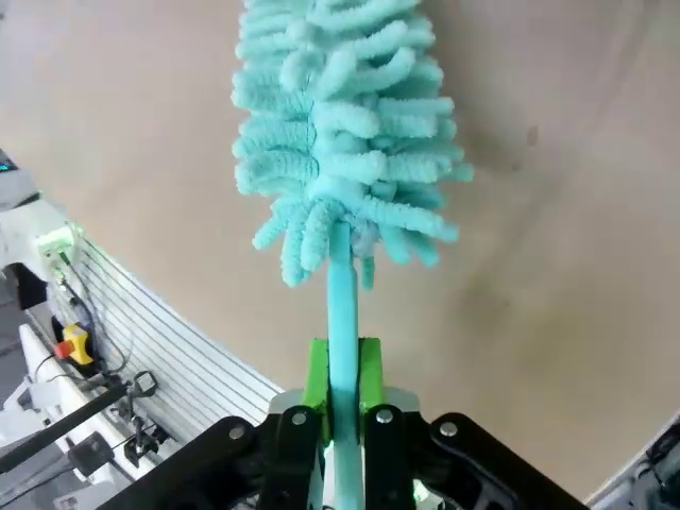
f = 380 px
the spot at (x=284, y=394) depth value:
0.118 metres
the spot at (x=185, y=374) depth value:
0.644 metres
the spot at (x=403, y=426) depth value:
0.095 metres
the spot at (x=82, y=40) depth value:
0.351 metres
